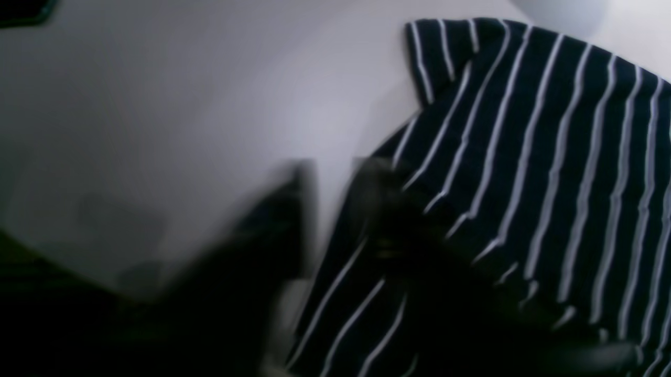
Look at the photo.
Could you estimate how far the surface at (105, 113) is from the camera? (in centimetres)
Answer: 26 cm.
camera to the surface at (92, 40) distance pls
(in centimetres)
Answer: 28 cm.
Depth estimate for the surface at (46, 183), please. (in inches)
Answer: 10 in.
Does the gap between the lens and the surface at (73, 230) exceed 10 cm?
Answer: Yes.
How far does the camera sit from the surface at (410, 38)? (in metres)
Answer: 0.25 m.
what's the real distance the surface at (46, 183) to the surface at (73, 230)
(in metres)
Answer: 0.05 m.
